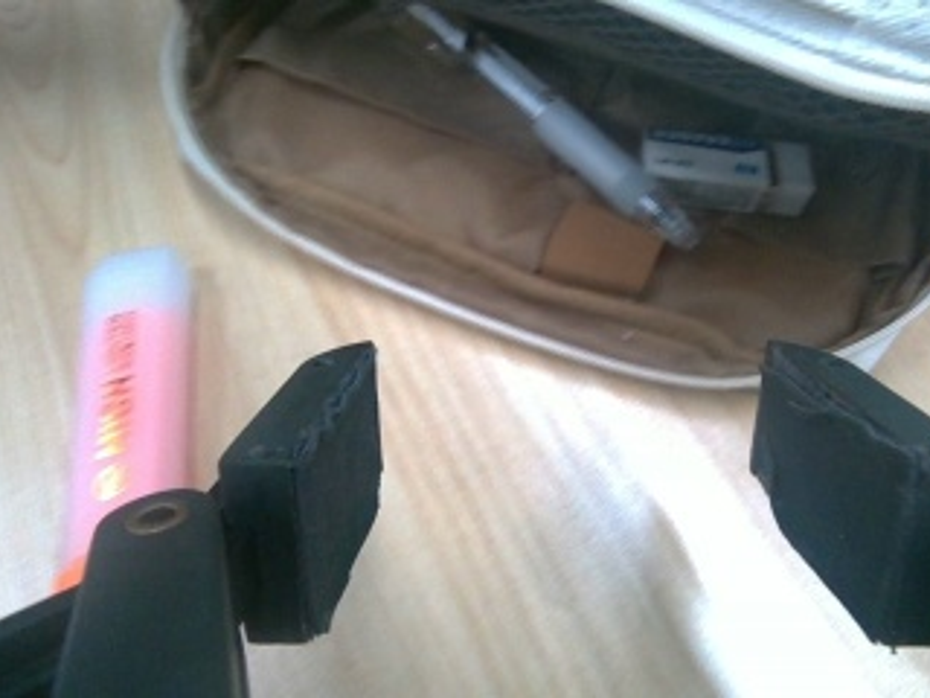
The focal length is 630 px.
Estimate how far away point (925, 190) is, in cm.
15.8
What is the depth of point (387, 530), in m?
0.143
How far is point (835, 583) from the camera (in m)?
0.081
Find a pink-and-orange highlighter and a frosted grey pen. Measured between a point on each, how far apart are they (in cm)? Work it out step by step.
Pink-and-orange highlighter: pixel (132, 431), depth ≈ 14.1 cm
Frosted grey pen: pixel (571, 138), depth ≈ 16.8 cm
Difference in the image plane ≈ 12.6 cm
Depth difference = 16.8 − 14.1 = 2.7 cm
Straight-line distance = √(difference in the image plane² + depth difference²) = √(12.6² + 2.7²) = 12.9 cm
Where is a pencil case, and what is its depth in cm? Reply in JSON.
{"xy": [350, 135], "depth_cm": 18.4}
